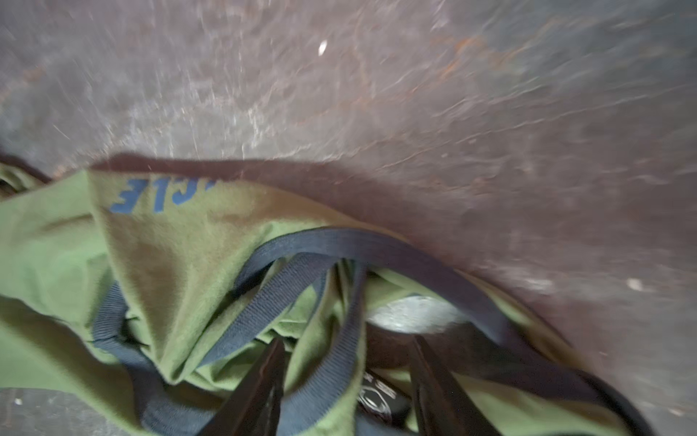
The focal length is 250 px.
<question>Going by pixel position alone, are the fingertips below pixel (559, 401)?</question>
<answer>no</answer>
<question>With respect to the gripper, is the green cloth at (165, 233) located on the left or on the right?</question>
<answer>left</answer>
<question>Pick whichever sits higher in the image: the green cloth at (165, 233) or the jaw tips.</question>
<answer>the green cloth at (165, 233)</answer>
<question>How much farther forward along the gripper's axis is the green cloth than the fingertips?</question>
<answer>80mm</answer>
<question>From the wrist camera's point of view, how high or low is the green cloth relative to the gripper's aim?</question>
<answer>up: 2mm</answer>
